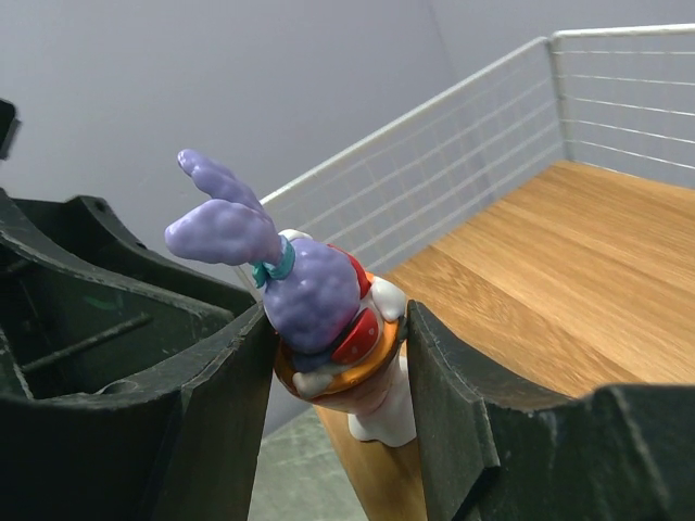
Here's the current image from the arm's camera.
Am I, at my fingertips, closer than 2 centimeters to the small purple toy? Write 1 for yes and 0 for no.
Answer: 0
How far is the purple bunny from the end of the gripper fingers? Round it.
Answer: About 4 centimeters
